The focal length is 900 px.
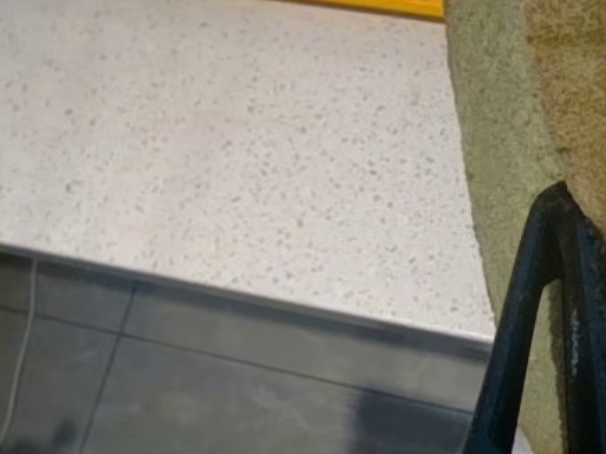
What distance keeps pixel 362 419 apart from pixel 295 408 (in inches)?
3.98

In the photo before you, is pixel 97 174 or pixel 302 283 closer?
pixel 302 283

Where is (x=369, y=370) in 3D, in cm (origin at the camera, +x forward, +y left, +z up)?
(131.9, -9.9, -20.7)

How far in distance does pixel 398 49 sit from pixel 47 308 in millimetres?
1124

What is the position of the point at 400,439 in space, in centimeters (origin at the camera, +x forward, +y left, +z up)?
(127.5, -14.0, -30.1)

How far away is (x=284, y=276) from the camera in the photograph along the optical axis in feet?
1.617

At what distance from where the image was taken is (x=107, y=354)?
1.465 m

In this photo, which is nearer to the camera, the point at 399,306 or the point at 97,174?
the point at 399,306

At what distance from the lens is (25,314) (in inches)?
60.26

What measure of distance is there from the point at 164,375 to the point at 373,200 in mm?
993

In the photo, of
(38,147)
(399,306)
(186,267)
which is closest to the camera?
(399,306)

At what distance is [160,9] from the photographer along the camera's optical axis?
22.39 inches

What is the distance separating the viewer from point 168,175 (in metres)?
0.533

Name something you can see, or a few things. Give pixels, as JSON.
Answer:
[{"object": "bread", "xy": [553, 70]}]

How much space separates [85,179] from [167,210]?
0.055 m

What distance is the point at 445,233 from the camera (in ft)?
1.538

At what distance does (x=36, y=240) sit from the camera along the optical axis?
548 millimetres

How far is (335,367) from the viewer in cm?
133.8
